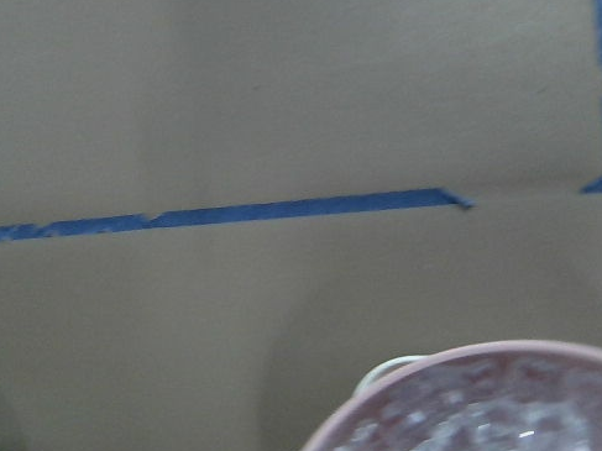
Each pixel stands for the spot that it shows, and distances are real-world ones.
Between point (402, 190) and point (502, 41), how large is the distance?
10.0 cm

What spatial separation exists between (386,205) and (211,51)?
0.481 feet

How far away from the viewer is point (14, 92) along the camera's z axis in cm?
38.6

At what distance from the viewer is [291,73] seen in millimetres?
344

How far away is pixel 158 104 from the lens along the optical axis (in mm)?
362

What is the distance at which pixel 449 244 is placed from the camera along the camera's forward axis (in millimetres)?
319

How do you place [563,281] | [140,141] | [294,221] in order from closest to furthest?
[563,281], [294,221], [140,141]

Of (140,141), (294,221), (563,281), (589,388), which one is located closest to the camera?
(589,388)

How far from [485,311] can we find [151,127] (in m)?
0.229

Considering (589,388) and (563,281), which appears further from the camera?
(563,281)

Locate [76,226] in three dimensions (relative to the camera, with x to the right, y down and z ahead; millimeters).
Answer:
(-147, 1, 370)

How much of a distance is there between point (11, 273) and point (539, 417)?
326mm

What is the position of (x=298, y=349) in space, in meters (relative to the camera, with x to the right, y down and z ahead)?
(-0.001, 0.072, 0.335)

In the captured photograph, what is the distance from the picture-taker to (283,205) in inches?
13.42

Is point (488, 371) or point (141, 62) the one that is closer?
point (488, 371)

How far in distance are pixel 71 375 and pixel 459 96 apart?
29.3 cm

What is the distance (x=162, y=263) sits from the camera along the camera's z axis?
0.356 meters

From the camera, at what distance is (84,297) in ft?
1.203

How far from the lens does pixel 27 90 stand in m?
0.383

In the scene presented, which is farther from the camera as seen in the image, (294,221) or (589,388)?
(294,221)

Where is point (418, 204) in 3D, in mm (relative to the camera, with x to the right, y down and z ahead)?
(66, -12, 324)

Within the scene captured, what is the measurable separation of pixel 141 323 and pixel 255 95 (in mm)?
158

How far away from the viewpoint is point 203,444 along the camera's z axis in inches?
13.59
